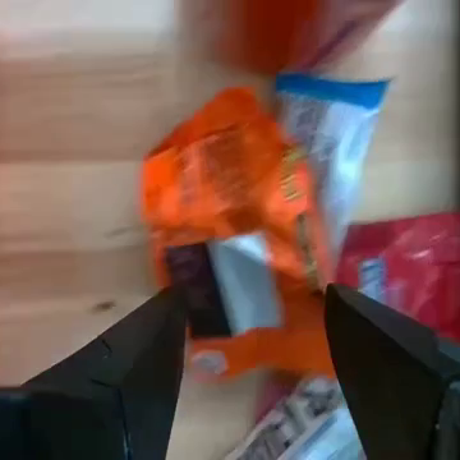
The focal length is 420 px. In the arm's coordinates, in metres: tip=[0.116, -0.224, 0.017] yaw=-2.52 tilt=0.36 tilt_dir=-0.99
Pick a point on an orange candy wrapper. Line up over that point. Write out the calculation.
Orange candy wrapper: pixel (233, 217)
Where the gripper would land: (260, 296)
Gap right in the image ≈ -0.008 m
Gap up in the image ≈ 0.022 m
Image right, in the arm's axes = (cos(yaw), sin(yaw)) = (cos(-2.52), sin(-2.52)) = (-0.813, -0.582)
Image up, in the arm's axes = (-sin(yaw), cos(yaw)) = (0.582, -0.813)
Move = gap right · image right + gap up · image up = -0.008 · (-0.813, -0.582) + 0.022 · (0.582, -0.813) = (0.019, -0.013) m
Goal = tip + move = (0.116, -0.224) + (0.019, -0.013) = (0.135, -0.237) m
Distance to move = √(0.019² + (-0.013)²) = 0.023 m
Already lined up (within 0.02 m)? 0.023 ≥ 0.02, so no
